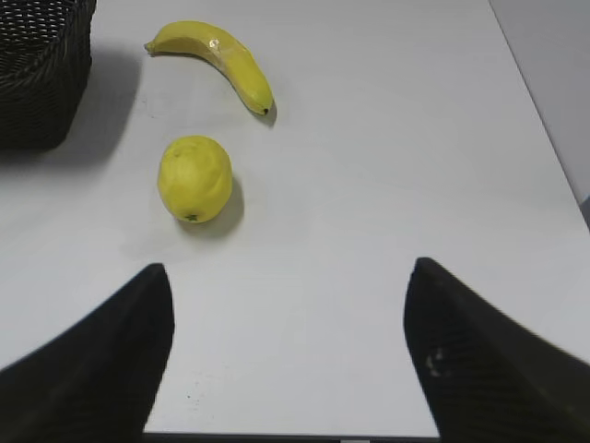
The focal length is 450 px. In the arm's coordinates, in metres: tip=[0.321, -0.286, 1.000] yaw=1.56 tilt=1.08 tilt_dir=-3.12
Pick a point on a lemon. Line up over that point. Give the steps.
Lemon: at (194, 178)
Where the gripper would land: below the image
Gap right in the image ~ -0.083 m
Gap up in the image ~ 0.184 m
Image right, in the arm's axes = (cos(yaw), sin(yaw)) = (cos(1.56), sin(1.56)) = (0.011, 1.000)
Image up, in the arm's axes = (-sin(yaw), cos(yaw)) = (-1.000, 0.011)
Move = gap right * image right + gap up * image up = -0.083 * (0.011, 1.000) + 0.184 * (-1.000, 0.011) = (-0.185, -0.081) m
New position = tip + move = (0.321, -0.286) + (-0.185, -0.081) = (0.136, -0.367) m
Length of the move = sqrt((-0.185)**2 + (-0.081)**2) = 0.202 m
Lined up to begin with (within 0.02 m)? 0.202 >= 0.02, so no
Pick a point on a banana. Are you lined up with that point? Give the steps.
Banana: at (221, 60)
Where the gripper would land: below the image
Gap right in the image ~ -0.080 m
Gap up in the image ~ 0.375 m
Image right, in the arm's axes = (cos(yaw), sin(yaw)) = (cos(1.56), sin(1.56)) = (0.011, 1.000)
Image up, in the arm's axes = (-sin(yaw), cos(yaw)) = (-1.000, 0.011)
Move = gap right * image right + gap up * image up = -0.080 * (0.011, 1.000) + 0.375 * (-1.000, 0.011) = (-0.376, -0.076) m
New position = tip + move = (0.321, -0.286) + (-0.376, -0.076) = (-0.055, -0.362) m
Length of the move = sqrt((-0.376)**2 + (-0.076)**2) = 0.384 m
Lined up (within 0.02 m)? 0.384 >= 0.02, so no
